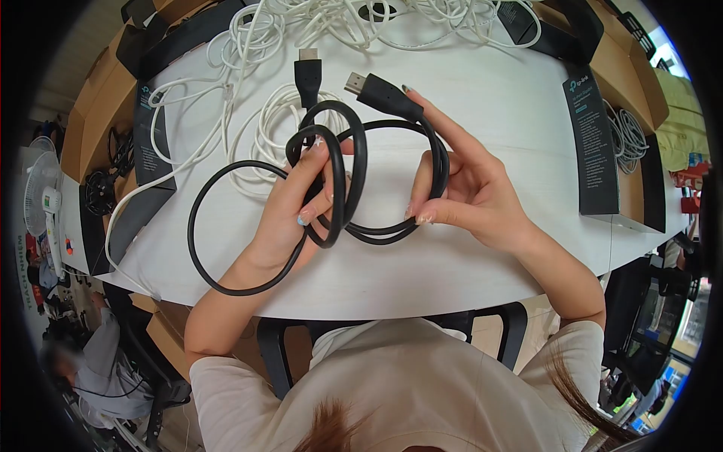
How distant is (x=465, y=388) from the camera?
0.557ft

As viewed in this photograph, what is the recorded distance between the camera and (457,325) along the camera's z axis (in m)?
0.42

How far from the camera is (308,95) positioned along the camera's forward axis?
147 millimetres

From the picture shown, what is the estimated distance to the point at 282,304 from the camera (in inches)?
9.86

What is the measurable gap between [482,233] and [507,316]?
1.226 feet

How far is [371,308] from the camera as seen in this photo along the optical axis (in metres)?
0.25

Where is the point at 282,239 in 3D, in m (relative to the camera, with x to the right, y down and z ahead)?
(-0.063, 0.011, 0.166)

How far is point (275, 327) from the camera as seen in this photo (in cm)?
40.3

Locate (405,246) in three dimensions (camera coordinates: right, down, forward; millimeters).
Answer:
(41, 22, 238)

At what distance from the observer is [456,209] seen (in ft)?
0.49

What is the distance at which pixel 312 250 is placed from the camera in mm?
198

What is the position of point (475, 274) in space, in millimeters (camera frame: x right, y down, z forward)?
(127, 57, 240)

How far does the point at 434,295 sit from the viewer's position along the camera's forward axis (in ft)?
0.80
